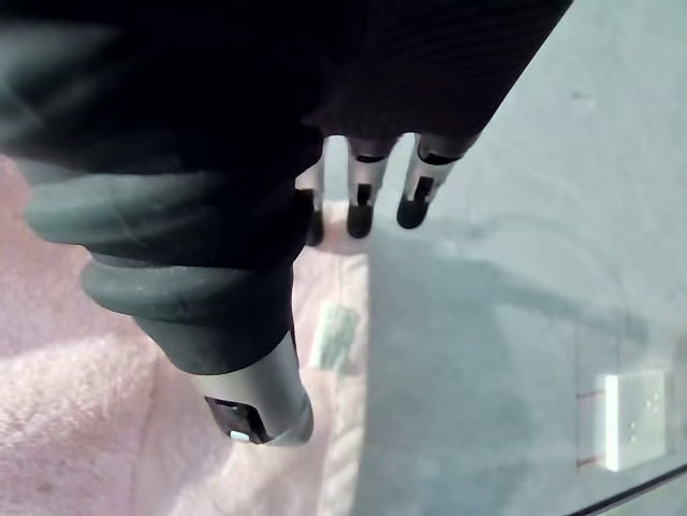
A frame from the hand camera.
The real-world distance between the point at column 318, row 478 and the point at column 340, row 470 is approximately 0.015 m.
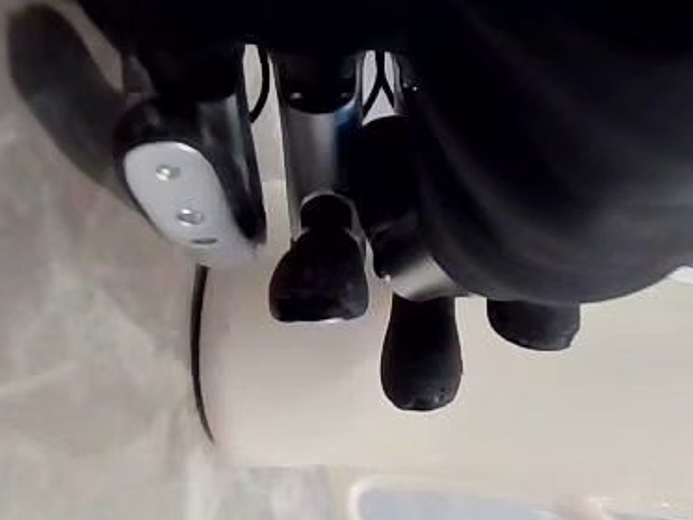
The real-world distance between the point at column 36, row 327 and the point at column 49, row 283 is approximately 0.008 m.
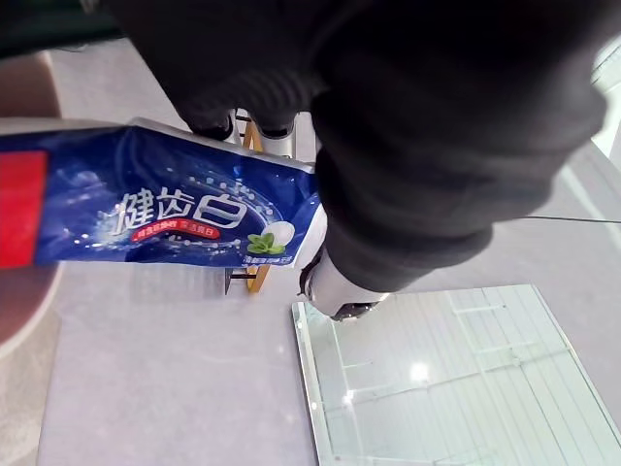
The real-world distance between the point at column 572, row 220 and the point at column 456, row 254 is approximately 1.034 m.
